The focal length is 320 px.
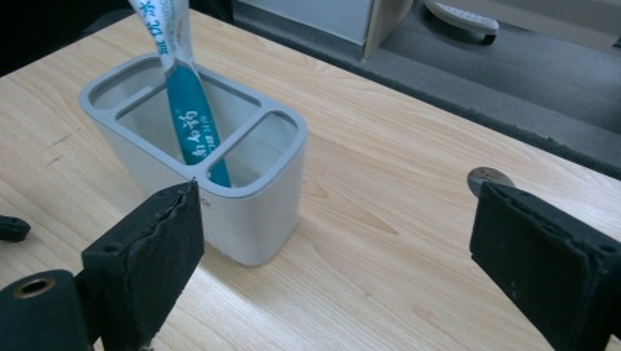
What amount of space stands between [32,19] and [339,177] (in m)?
1.432

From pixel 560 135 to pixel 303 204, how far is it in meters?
1.390

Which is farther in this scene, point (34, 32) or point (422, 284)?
point (34, 32)

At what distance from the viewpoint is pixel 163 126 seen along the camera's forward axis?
0.242 m

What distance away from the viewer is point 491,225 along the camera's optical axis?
8.4 centimetres

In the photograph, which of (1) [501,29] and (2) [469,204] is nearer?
(2) [469,204]

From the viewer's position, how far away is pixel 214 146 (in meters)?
0.216

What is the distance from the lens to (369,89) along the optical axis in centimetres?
40.4

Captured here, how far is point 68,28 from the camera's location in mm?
1242

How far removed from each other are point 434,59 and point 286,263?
1.524 m

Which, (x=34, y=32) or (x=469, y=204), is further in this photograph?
(x=34, y=32)

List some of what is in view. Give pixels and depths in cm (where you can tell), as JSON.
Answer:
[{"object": "small dark round disc", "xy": [489, 176]}, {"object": "holder", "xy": [252, 212], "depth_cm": 18.3}]

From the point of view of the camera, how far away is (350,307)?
24.3 centimetres

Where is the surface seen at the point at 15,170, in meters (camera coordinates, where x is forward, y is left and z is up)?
(0.302, 0.282, 0.005)

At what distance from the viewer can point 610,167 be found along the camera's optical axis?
1.154 m

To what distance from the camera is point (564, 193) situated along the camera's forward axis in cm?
32.1

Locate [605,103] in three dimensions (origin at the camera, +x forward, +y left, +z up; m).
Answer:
(1.385, -1.294, 0.316)

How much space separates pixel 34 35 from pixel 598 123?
7.313 feet
